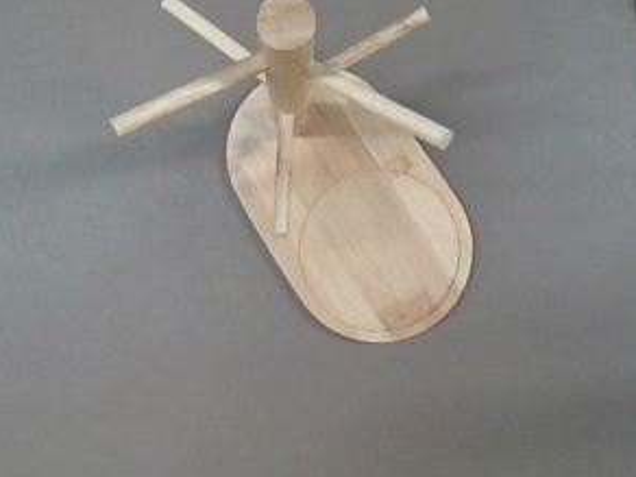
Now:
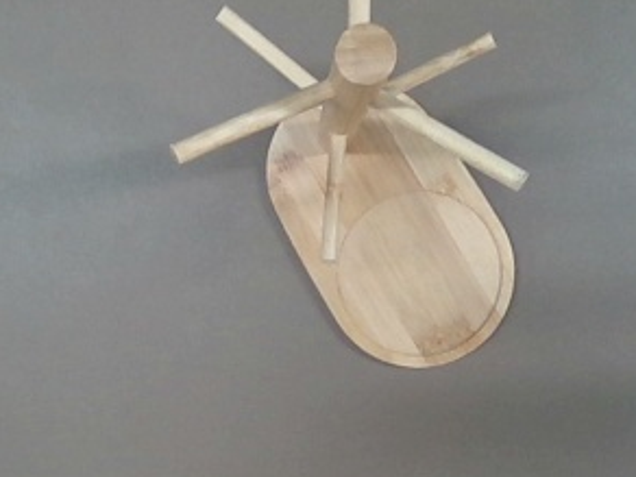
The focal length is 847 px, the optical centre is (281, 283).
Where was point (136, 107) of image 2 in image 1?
[98, 101]
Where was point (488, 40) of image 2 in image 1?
[422, 13]
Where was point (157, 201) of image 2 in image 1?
[122, 191]
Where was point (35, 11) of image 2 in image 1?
out of view
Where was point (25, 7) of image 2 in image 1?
out of view
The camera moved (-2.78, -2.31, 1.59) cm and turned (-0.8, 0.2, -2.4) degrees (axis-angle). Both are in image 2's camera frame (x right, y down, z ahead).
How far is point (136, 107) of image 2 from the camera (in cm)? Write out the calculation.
Same point in image 1: (98, 101)
Lens distortion: small
With the camera's turn undone = (98, 101) rotated by (0.8, -0.2, 2.4) degrees = (102, 81)
Shift in x = 102 - 136 = -34 px
Pixels from centre = 102 - 281 = -179 px
Depth = (focal length * move right - pixels from centre * move ahead) / shift = (847 * (-2.78) - (-179) * 1.59) / (-34) = (-2354.66 - (-284.61)) / (-34) = -2070.05 / (-34) = 60.9 cm
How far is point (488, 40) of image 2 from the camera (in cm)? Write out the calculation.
Same point in image 1: (422, 13)
Lens distortion: small
With the camera's turn undone = (422, 13) rotated by (0.8, -0.2, 2.4) degrees = (431, 6)
Shift in x = 431 - 488 = -57 px
Pixels from centre = 431 - 281 = 150 px
Depth = (focal length * move right - pixels from centre * move ahead) / shift = (847 * (-2.78) - 150 * 1.59) / (-57) = (-2354.66 - 238.5) / (-57) = -2593.16 / (-57) = 45.5 cm
